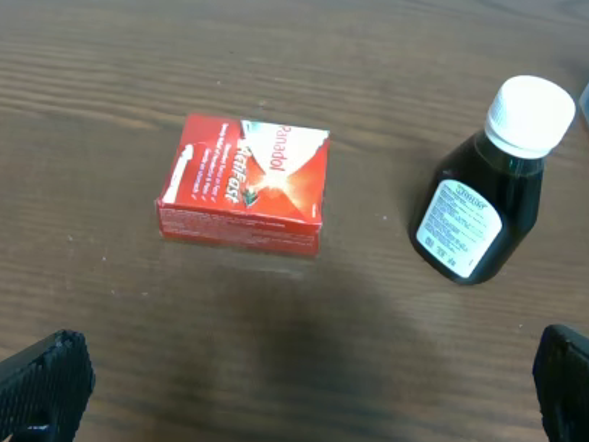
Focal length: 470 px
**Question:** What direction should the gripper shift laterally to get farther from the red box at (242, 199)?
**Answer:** right

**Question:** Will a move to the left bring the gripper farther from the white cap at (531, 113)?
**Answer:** yes

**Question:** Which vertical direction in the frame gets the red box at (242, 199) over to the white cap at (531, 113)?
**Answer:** up

